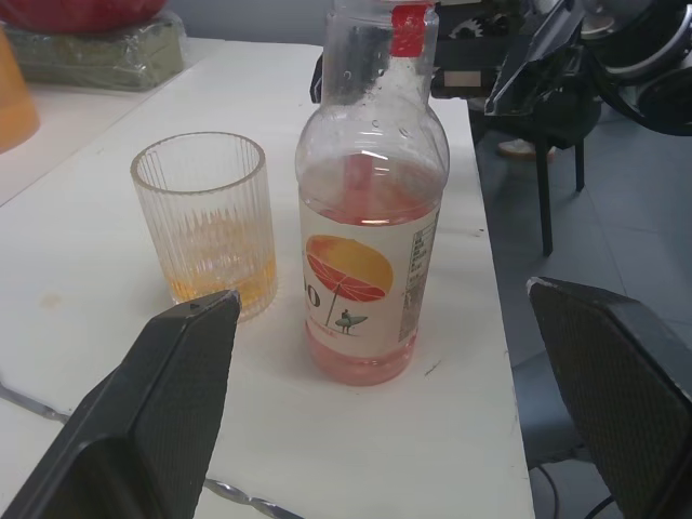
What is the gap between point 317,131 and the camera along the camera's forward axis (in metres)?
0.159

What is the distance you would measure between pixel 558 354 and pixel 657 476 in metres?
0.030

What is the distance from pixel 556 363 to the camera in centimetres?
9.0

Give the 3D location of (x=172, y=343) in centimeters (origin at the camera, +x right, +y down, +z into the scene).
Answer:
(-2.8, 1.3, 6.8)

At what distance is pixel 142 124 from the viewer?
464 millimetres

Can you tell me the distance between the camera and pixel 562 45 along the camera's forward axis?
0.502 ft

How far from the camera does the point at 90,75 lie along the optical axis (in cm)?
49.7

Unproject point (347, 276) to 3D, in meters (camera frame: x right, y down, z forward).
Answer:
(0.001, 0.007, 0.177)

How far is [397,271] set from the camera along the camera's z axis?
17.7 cm

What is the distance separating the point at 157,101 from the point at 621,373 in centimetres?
56.3

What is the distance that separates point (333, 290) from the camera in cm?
18.5

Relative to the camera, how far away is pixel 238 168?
247 millimetres

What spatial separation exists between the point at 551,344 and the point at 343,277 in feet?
0.323

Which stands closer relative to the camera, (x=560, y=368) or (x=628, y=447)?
(x=628, y=447)

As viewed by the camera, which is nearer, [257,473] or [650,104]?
[257,473]

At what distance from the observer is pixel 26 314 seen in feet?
0.840

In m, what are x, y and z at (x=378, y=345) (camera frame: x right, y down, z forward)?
(0.016, 0.041, 0.205)

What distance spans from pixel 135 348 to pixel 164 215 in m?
0.152

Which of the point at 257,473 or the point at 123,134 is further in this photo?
the point at 123,134

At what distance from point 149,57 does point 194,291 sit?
1.323 feet

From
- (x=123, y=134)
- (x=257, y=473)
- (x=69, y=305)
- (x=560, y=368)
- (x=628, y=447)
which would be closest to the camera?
(x=628, y=447)

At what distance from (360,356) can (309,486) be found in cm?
6.1

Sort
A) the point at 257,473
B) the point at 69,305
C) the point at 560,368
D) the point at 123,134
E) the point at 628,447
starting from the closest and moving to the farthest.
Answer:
1. the point at 628,447
2. the point at 560,368
3. the point at 257,473
4. the point at 69,305
5. the point at 123,134
